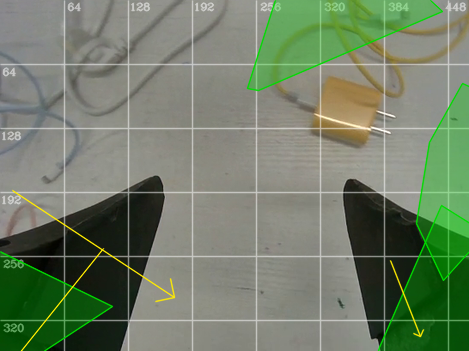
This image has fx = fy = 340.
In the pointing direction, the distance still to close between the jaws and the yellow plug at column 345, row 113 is 0.092 metres.
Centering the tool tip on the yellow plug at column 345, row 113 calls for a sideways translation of 0.062 metres right.
